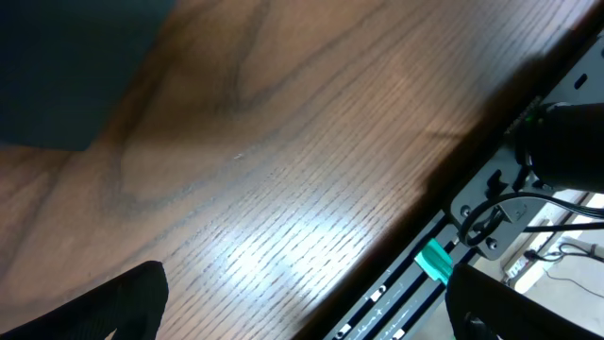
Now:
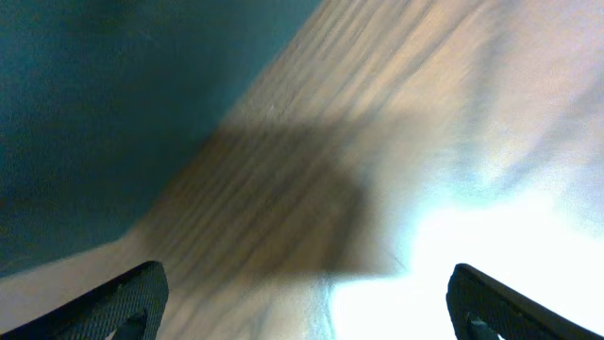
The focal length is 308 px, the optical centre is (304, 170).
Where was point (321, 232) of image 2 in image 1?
[123, 110]
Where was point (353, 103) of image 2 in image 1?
[163, 16]
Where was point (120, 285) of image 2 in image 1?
on the gripper
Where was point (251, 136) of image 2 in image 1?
[69, 19]
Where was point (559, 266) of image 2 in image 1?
[286, 159]
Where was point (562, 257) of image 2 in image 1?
[289, 153]
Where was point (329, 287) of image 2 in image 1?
[124, 152]
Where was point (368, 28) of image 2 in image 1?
out of view
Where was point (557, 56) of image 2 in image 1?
[309, 24]
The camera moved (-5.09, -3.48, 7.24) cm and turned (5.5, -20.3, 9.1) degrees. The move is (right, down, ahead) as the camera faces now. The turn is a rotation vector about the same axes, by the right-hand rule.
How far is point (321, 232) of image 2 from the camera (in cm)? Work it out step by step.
Match in image 1: (123, 110)
Lens distortion: small
Corrected for the turn = (123, 110) rotated by (-5.5, 20.3, -9.1) degrees = (246, 163)
Disparity in x = 246 − 321 = -75 px
Pixels from centre = 246 − 304 = -58 px
Depth = (focal length × move right − pixels from centre × move ahead) ÷ disparity = (308 × (-5.09) − (-58) × 7.24) ÷ (-75) = (-1567.72 − (-419.92)) ÷ (-75) = -1147.8 ÷ (-75) = 15.3 cm
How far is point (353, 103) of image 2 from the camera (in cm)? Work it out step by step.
Match in image 1: (163, 16)
Lens distortion: small
Corrected for the turn = (163, 16) rotated by (-5.5, 20.3, -9.1) degrees = (266, 77)
Disparity in x = 266 − 353 = -87 px
Pixels from centre = 266 − 304 = -38 px
Depth = (focal length × move right − pixels from centre × move ahead) ÷ disparity = (308 × (-5.09) − (-38) × 7.24) ÷ (-87) = (-1567.72 − (-275.12)) ÷ (-87) = -1292.6 ÷ (-87) = 14.9 cm
